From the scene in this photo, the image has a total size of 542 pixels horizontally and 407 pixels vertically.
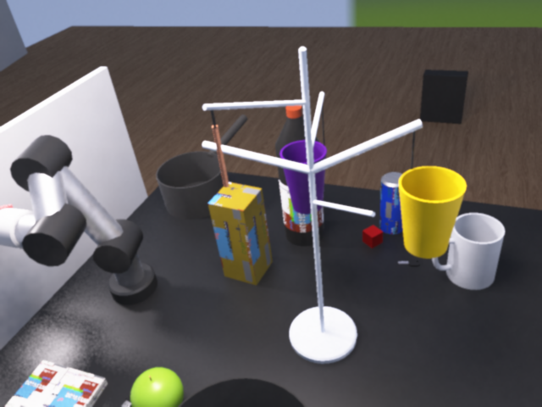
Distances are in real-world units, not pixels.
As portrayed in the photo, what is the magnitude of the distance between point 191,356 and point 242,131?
2.62 metres

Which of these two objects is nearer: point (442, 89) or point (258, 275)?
point (258, 275)

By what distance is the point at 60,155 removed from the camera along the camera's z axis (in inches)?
33.22

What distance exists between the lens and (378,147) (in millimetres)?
2985

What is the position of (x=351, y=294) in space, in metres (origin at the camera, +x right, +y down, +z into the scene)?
(0.155, 0.176, 0.940)

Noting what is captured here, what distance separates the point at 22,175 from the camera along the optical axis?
817 millimetres

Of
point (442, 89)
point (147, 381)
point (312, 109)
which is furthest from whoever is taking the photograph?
point (312, 109)

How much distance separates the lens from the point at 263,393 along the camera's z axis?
759 millimetres

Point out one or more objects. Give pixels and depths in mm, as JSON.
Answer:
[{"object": "mug", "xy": [473, 256], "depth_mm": 871}, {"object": "cup", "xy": [429, 216], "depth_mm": 634}]

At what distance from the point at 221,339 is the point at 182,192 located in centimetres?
39.4

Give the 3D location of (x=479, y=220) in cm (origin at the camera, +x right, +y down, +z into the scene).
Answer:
(39.6, 3.3, 92.2)

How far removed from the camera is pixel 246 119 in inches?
53.14

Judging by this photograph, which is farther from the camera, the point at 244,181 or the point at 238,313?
the point at 244,181

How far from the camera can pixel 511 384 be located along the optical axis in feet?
2.48

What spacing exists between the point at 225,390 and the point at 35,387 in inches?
13.19

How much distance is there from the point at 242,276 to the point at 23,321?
577 mm

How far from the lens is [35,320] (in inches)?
38.42

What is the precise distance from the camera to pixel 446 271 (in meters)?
0.96
